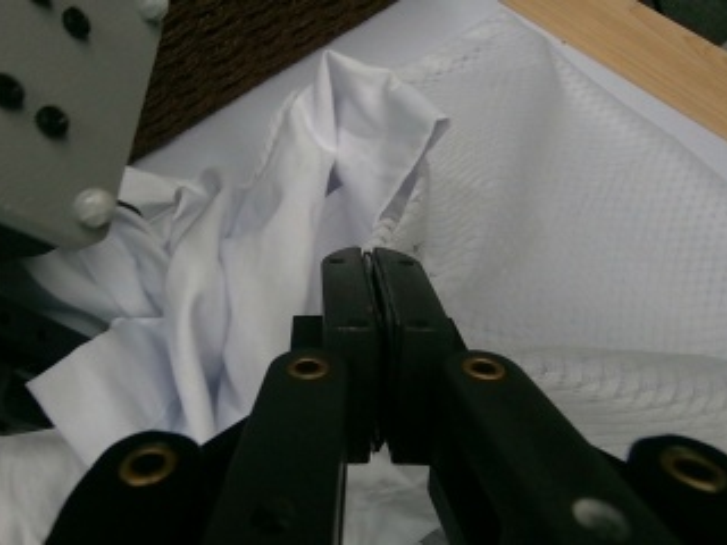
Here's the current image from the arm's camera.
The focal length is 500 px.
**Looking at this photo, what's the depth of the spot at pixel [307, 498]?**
5.0 cm

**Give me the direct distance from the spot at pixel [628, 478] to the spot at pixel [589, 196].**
25.2 cm

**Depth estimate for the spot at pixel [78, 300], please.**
18.8 cm

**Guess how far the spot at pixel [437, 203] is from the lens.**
27.8 cm

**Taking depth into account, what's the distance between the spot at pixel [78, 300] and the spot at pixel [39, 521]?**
9.1 cm

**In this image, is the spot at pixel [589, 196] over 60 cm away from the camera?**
no

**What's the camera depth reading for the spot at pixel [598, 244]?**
27.5 cm

